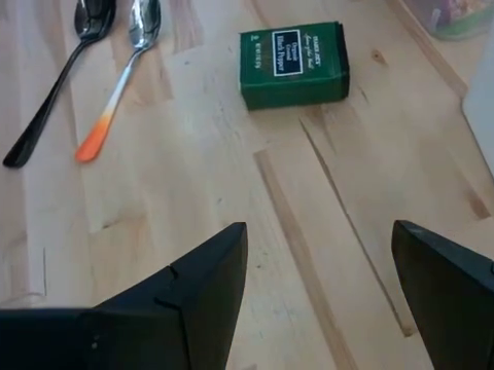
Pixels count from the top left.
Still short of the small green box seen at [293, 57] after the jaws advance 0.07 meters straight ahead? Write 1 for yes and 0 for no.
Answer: 1
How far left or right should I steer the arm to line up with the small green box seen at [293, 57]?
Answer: Left 12 millimeters.
